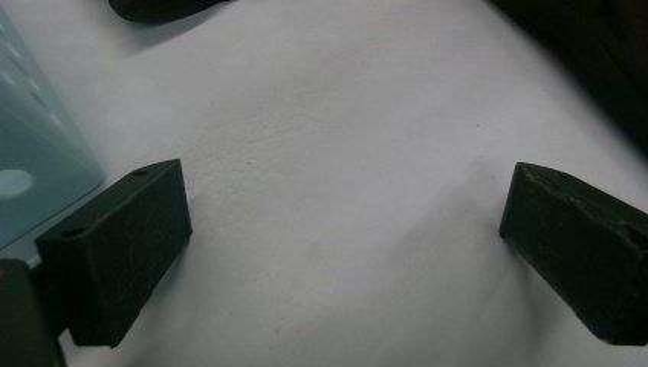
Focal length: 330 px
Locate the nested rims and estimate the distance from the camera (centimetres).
Not in the image

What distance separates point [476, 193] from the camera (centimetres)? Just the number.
10.3

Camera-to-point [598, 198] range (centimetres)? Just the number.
6.5

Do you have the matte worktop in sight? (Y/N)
Y

